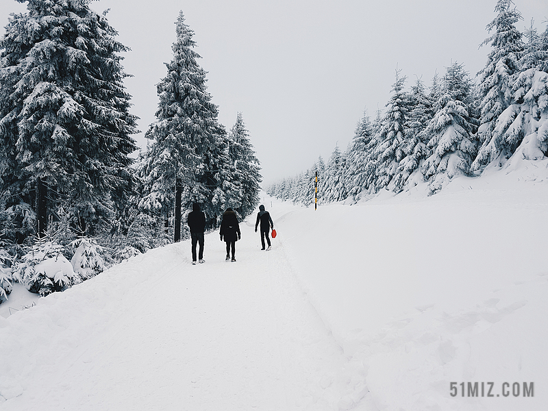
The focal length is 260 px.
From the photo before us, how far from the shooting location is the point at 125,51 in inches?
451

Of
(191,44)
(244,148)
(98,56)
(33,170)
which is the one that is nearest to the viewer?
(33,170)

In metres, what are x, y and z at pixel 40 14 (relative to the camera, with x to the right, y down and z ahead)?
(-8.18, -6.70, 8.94)

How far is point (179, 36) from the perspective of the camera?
50.4 ft

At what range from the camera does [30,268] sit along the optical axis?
6.79 metres

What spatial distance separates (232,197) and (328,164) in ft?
110

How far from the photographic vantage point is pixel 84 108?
30.4 ft

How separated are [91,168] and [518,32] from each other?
85.8 ft

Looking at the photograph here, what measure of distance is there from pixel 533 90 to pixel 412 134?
913 cm

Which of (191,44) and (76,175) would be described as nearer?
(76,175)

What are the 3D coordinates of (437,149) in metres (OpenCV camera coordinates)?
(12.31, -4.21, 19.25)

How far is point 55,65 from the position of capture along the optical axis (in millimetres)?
9047

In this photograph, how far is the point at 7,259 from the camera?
306 inches

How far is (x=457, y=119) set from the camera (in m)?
19.5

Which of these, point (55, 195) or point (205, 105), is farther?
point (205, 105)

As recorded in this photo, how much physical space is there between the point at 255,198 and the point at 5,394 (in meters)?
33.3

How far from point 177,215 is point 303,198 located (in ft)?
171

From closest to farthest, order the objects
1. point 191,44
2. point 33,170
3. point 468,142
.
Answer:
point 33,170 → point 191,44 → point 468,142

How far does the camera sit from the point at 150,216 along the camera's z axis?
19266 millimetres

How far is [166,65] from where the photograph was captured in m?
15.4

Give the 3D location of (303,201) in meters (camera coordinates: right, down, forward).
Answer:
(7.45, -0.94, 63.84)

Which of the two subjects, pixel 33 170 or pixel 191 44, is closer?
pixel 33 170

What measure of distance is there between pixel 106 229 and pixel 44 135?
561 centimetres
